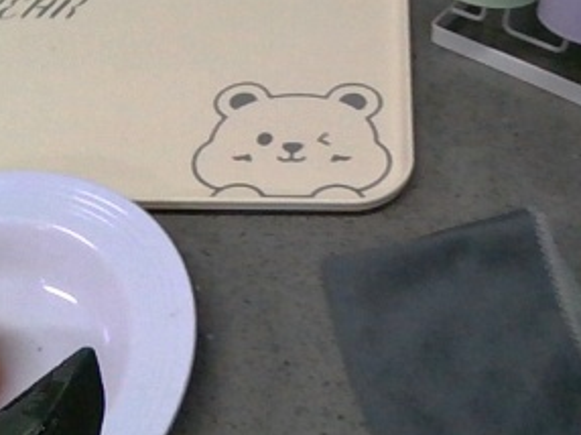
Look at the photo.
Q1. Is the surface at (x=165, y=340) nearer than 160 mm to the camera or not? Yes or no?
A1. No

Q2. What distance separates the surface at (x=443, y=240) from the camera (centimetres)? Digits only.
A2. 41.7

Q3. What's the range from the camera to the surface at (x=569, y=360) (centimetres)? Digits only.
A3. 36.9

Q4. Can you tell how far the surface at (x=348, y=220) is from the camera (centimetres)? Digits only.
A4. 45.2

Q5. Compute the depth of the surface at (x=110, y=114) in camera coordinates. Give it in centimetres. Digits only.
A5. 52.1

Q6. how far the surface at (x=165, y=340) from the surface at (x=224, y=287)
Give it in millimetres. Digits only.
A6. 63

